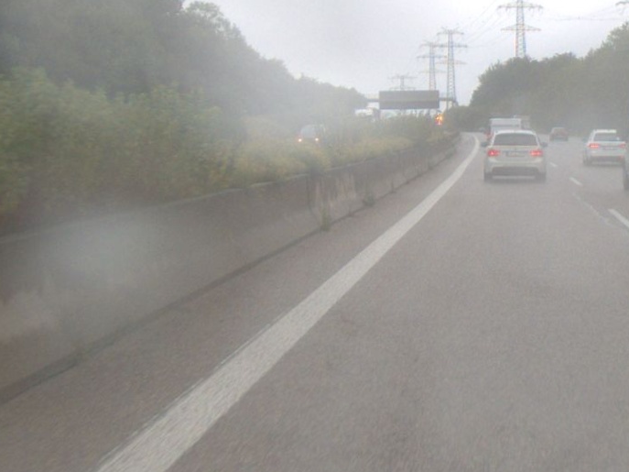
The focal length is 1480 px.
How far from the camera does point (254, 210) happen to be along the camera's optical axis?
17145 mm

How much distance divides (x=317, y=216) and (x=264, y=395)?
1286cm

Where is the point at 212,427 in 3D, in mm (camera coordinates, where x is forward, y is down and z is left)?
(7924, 936, 512)

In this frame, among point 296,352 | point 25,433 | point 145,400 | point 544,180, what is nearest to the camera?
point 25,433

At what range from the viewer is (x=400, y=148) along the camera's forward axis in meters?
39.6

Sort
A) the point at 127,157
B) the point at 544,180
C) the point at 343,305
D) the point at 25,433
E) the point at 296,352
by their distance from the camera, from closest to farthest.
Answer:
the point at 25,433, the point at 296,352, the point at 127,157, the point at 343,305, the point at 544,180

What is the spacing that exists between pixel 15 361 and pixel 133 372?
100 cm

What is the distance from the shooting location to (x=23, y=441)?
760 cm

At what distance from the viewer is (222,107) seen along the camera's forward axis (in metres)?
15.7

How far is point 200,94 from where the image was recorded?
15.7 m

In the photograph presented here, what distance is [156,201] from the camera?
13.4 metres

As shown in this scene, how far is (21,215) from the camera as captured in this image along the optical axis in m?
9.61

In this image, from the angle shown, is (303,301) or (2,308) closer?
(2,308)

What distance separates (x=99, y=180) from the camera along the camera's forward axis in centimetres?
1102

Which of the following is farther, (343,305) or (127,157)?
(343,305)

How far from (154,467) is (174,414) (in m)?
1.33

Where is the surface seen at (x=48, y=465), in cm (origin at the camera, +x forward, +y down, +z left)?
(698, 97, 117)

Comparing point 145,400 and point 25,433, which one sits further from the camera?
point 145,400

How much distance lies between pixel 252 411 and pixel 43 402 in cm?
126

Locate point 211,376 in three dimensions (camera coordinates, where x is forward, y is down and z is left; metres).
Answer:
(9.42, 0.82, 0.61)

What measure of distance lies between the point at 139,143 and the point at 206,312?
1441 millimetres

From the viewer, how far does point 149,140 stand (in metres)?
12.4

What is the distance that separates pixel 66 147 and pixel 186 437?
297cm
